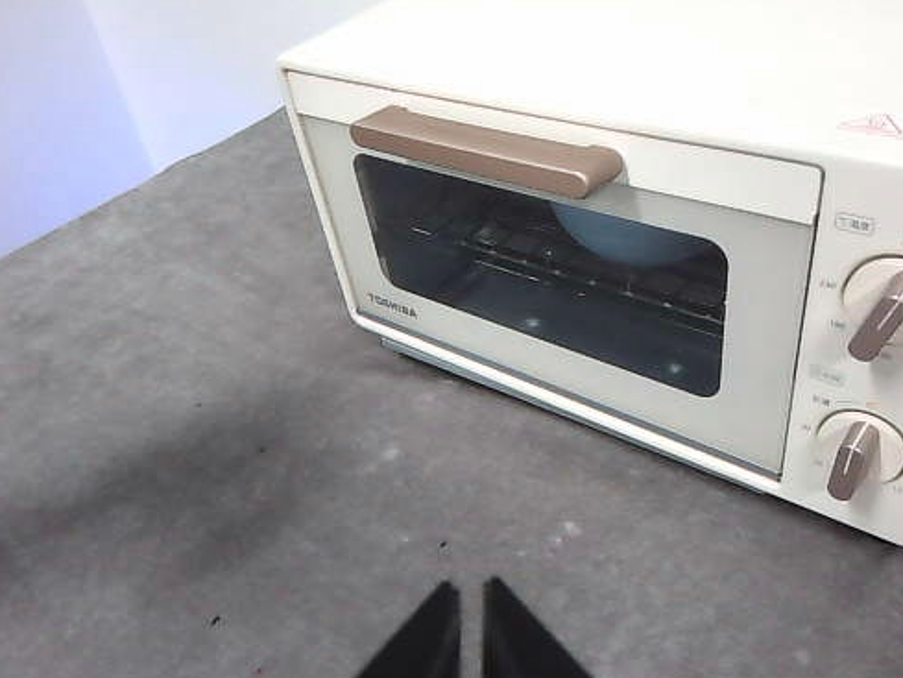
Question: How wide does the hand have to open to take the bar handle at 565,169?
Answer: 2.2 cm

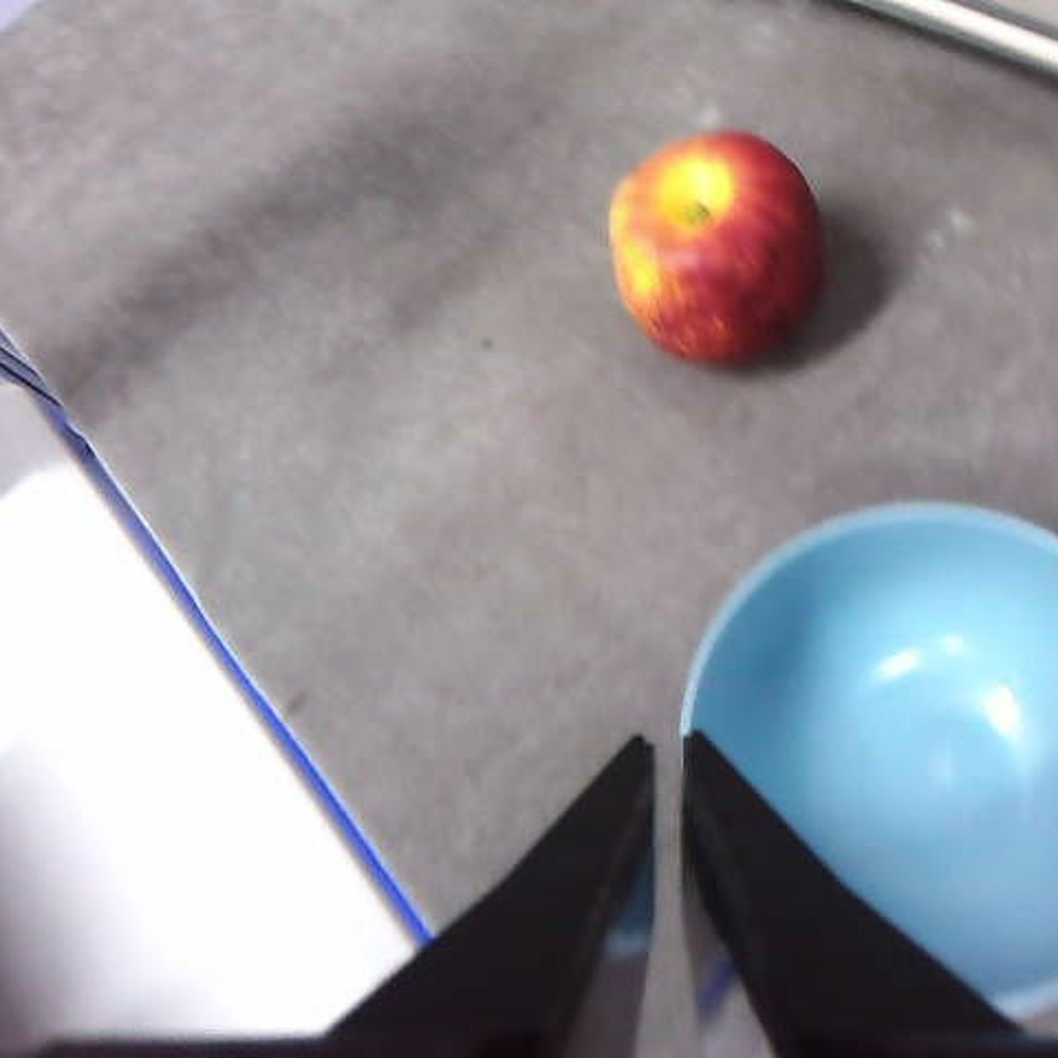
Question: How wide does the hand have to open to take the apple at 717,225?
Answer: 7.0 cm

